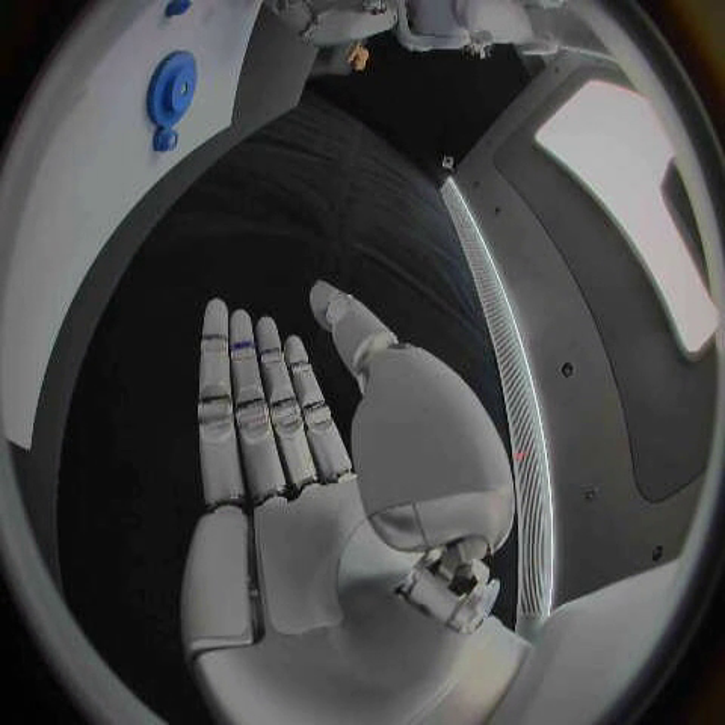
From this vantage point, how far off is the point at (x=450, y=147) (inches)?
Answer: 80.3 in.
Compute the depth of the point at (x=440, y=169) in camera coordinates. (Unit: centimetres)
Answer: I'd estimate 235.8 cm.
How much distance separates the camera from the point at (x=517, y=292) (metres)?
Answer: Estimated at 1.348 m.
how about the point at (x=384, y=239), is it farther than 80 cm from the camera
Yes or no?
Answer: yes
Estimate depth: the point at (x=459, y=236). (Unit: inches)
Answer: 83.9 in or so.
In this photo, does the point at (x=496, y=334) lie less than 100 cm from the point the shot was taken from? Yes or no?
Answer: no
